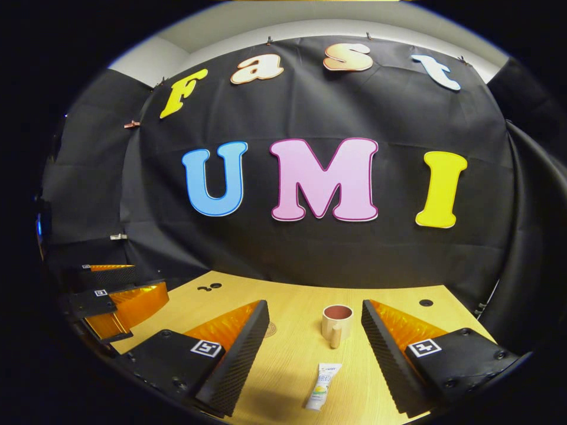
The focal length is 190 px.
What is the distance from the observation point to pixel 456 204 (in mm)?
465

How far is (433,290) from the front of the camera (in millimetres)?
517

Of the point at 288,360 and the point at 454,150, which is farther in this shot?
the point at 454,150

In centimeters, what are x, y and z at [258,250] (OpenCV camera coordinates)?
(-9.9, 16.8, 73.7)

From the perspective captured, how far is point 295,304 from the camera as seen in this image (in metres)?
0.588

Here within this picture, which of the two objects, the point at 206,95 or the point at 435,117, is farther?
the point at 206,95

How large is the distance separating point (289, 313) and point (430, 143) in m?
0.800

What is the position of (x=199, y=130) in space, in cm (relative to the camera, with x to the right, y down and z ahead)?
(-35.7, -37.6, 65.9)

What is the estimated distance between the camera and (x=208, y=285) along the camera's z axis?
73.1 cm

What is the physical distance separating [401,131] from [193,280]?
108.7 centimetres

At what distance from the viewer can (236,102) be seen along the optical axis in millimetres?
646

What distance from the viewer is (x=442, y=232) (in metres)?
0.501

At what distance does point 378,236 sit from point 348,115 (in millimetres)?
478

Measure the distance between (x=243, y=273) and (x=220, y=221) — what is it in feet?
0.998

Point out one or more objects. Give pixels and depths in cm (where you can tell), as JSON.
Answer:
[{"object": "white toothpaste tube", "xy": [323, 386]}, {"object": "beige cup", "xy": [337, 322], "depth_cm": 35.0}]

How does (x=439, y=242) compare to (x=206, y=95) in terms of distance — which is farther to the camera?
(x=206, y=95)

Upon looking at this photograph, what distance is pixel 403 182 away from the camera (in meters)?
0.524

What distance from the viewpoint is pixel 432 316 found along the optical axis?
36.7 cm
